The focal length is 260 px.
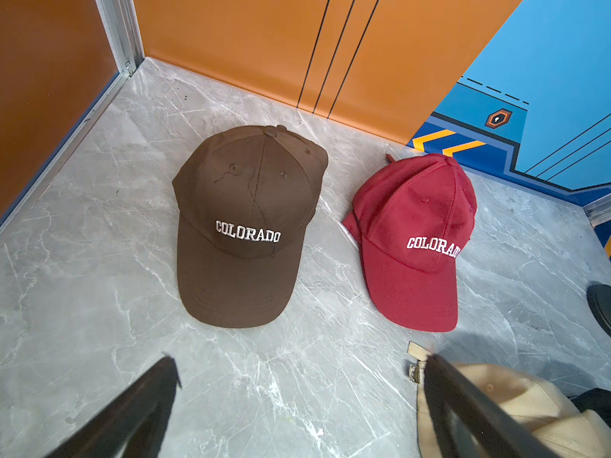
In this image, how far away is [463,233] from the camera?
14.31 inches

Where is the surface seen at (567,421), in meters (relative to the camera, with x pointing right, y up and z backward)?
(0.264, -0.182, -0.265)

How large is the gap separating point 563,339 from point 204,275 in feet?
2.04

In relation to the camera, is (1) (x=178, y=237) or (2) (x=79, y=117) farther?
(2) (x=79, y=117)

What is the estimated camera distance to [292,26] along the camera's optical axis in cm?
44.0

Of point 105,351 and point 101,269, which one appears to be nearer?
point 105,351

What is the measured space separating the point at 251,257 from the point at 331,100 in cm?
39.4

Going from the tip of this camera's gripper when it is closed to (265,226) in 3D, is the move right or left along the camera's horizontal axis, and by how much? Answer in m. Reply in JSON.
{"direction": "left", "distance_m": 0.045}

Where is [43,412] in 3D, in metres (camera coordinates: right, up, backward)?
(-0.248, -0.163, -0.242)

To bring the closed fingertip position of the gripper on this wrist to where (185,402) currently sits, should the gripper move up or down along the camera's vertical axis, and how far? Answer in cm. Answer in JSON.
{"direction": "down", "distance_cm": 12.5}

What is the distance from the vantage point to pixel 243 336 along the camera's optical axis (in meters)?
0.32

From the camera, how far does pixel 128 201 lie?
352 mm

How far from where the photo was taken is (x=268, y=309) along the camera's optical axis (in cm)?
32.3

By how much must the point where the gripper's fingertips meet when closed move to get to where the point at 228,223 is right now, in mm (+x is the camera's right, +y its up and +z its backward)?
(-86, 55, -191)

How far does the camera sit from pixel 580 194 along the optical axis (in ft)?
2.31

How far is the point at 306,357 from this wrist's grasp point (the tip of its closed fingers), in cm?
25.8

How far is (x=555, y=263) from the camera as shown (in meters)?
0.56

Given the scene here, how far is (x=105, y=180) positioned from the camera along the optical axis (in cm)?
35.6

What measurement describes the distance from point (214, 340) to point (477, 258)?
486mm

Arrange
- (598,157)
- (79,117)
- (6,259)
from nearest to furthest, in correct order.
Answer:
(6,259) < (79,117) < (598,157)

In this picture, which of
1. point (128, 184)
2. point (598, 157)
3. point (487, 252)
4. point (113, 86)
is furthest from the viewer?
point (598, 157)

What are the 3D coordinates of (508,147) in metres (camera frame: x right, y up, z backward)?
(0.475, 0.179, -0.604)

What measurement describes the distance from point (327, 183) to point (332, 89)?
0.20 metres

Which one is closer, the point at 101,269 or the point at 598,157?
the point at 101,269

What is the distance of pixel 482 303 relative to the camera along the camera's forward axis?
454mm

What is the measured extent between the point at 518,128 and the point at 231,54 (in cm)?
62.2

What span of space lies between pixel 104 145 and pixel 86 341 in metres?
0.26
